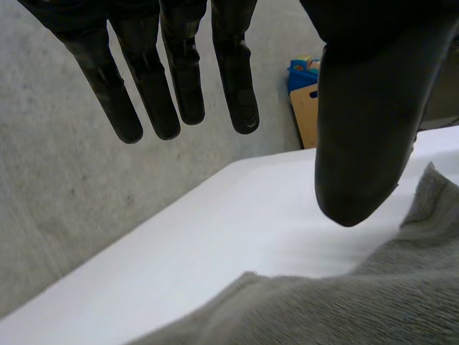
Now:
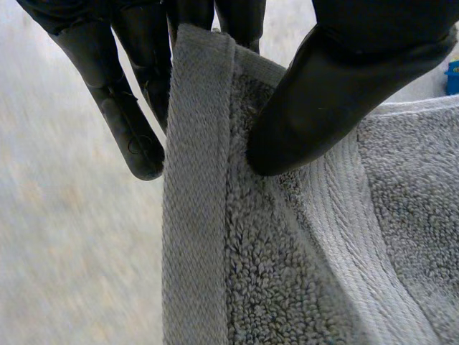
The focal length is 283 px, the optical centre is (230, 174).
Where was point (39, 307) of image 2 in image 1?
out of view
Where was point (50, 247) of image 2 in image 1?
out of view
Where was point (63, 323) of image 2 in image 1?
out of view
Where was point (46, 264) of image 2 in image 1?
out of view
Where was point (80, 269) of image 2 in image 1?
out of view
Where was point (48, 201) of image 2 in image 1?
out of view
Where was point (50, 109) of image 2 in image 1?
out of view
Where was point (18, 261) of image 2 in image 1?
out of view
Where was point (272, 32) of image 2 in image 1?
out of view
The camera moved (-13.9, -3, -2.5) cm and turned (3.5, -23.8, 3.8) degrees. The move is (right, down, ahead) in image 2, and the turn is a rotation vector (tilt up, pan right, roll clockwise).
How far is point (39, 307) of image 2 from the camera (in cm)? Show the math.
Match in image 1: out of view, so can't triangulate
Estimated depth ≈ 49.0 cm
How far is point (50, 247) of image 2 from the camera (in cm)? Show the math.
Match in image 1: out of view, so can't triangulate
Estimated depth ≈ 51.3 cm
